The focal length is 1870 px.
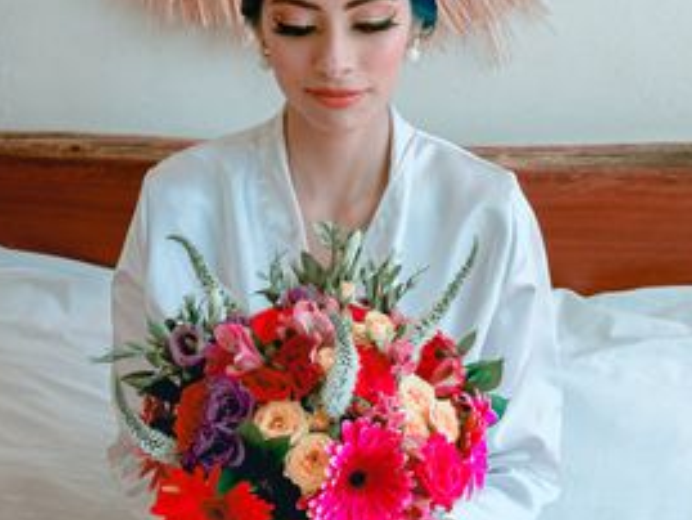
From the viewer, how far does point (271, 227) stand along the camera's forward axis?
2075 mm

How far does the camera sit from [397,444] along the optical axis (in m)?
1.66

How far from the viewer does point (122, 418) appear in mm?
1894

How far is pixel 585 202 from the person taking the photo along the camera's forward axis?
98.6 inches

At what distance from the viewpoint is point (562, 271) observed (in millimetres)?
2520

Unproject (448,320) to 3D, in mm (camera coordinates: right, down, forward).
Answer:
(112, 65, 2035)

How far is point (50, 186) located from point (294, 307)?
3.20ft

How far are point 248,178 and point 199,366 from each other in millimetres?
410

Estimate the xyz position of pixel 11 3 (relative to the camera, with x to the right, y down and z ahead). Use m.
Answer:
(-0.48, -0.37, 2.66)

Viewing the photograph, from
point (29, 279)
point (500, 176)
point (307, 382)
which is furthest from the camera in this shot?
point (29, 279)

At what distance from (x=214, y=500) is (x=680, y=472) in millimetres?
777

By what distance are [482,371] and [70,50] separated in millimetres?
1098

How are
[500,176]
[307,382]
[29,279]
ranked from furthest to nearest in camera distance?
1. [29,279]
2. [500,176]
3. [307,382]

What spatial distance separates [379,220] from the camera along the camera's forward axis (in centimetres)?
205

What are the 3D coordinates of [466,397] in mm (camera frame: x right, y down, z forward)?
(112, 127, 1739)

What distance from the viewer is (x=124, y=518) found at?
2344 millimetres

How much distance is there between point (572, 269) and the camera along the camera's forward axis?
8.27ft

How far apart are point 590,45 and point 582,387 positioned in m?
0.54

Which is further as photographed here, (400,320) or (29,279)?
(29,279)

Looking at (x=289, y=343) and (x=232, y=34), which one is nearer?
(x=289, y=343)

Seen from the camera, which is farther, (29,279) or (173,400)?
(29,279)

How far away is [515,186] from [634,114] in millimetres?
575

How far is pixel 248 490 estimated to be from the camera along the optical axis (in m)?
1.67
